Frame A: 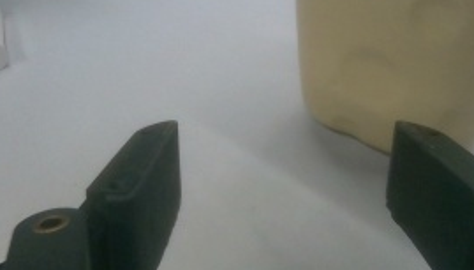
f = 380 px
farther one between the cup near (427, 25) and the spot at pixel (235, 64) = The spot at pixel (235, 64).
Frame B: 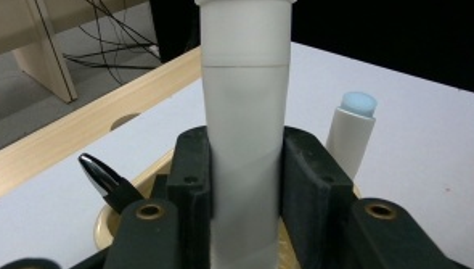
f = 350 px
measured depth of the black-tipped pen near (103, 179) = 12 cm.
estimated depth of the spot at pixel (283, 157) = 10 cm.
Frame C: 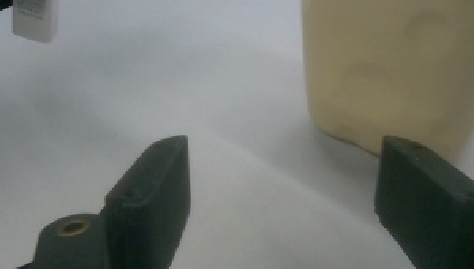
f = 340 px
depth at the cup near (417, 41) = 12 cm.
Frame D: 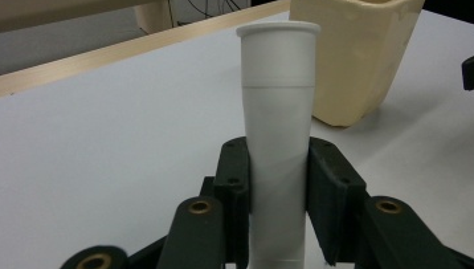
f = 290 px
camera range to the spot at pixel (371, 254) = 7 cm.
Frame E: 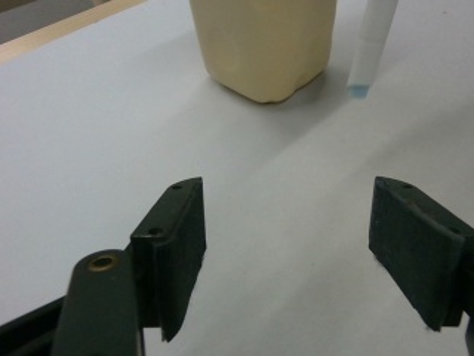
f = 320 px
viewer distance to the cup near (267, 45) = 20 cm.
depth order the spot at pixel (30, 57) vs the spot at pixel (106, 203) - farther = The spot at pixel (30, 57).
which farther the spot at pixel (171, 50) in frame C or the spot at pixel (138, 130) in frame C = The spot at pixel (171, 50) in frame C.
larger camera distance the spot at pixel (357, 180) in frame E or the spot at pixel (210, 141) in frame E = The spot at pixel (210, 141) in frame E.
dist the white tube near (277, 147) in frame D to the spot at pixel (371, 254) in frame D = 4 cm.
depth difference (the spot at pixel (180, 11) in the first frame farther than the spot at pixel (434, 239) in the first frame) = 22 cm.
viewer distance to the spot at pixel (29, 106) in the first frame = 25 cm.
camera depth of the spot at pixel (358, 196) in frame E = 19 cm.
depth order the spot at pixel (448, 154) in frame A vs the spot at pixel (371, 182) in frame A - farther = The spot at pixel (371, 182) in frame A.
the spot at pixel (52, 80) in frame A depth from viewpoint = 26 cm.
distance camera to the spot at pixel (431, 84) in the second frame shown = 41 cm.
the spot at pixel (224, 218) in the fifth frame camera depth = 19 cm.
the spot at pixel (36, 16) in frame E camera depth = 208 cm.
